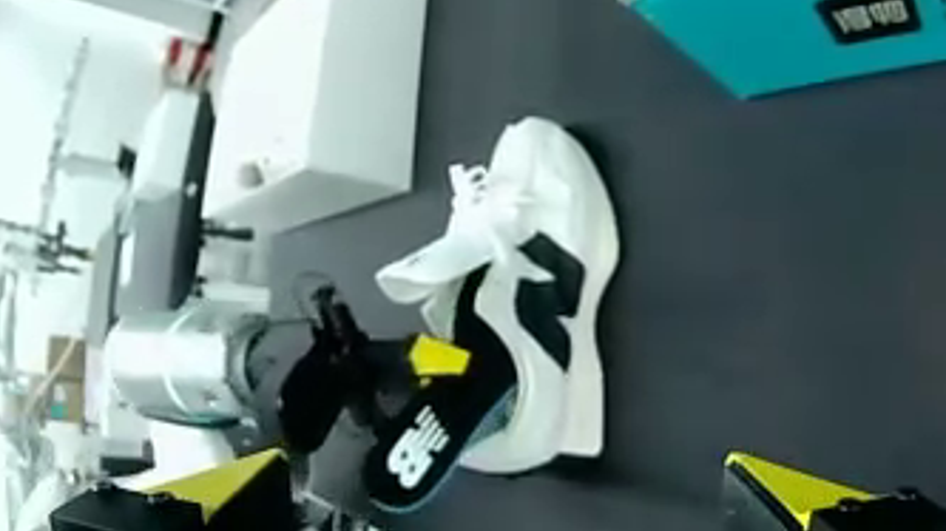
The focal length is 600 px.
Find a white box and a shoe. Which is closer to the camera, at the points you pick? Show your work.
White box: pixel (319, 80), depth ≈ 61.3 cm
Shoe: pixel (521, 265), depth ≈ 43.8 cm
Depths: 43.8 < 61.3
Closer to the camera: shoe
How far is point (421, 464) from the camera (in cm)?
36.4
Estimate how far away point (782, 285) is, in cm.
37.4
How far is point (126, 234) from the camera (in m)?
2.274
